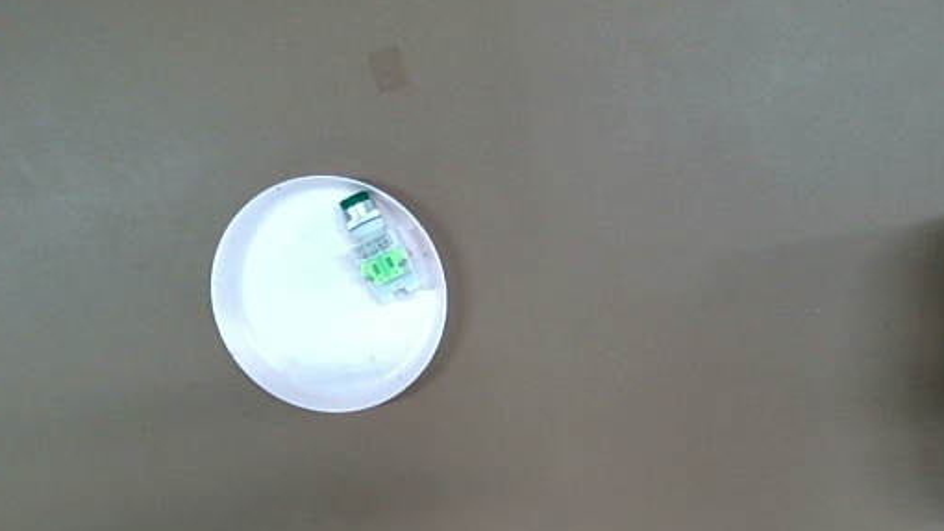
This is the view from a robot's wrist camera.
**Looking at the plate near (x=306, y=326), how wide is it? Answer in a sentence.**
Edge to edge, the plate near (x=306, y=326) spans 18.3 centimeters.

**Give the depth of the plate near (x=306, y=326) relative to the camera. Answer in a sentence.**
The z-distance from the camera to the plate near (x=306, y=326) is 57.8 centimeters.

